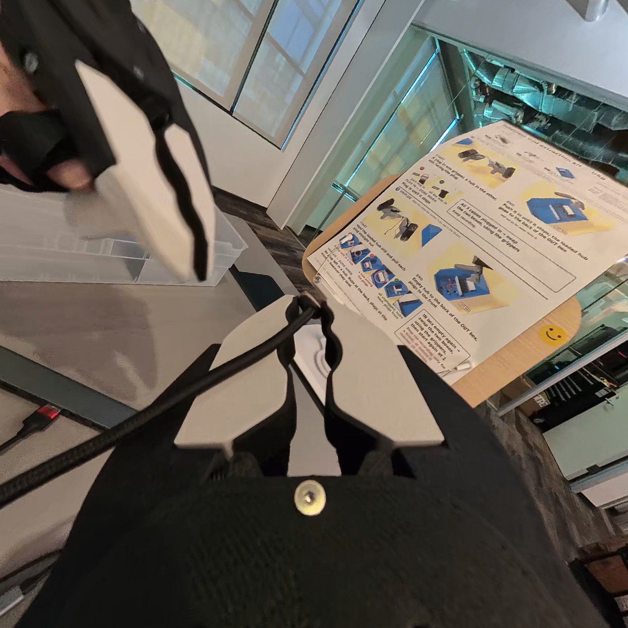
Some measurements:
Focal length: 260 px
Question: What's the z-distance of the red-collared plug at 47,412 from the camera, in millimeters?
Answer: about 217 millimeters

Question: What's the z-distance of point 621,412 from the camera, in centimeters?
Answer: about 314.3 centimeters

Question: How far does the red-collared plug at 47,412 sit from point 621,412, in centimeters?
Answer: about 498.6 centimeters

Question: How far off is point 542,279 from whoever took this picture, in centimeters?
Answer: about 32.0 centimeters

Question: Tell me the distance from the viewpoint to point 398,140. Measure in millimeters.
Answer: about 4225 millimeters

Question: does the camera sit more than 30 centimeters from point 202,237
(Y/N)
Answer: N

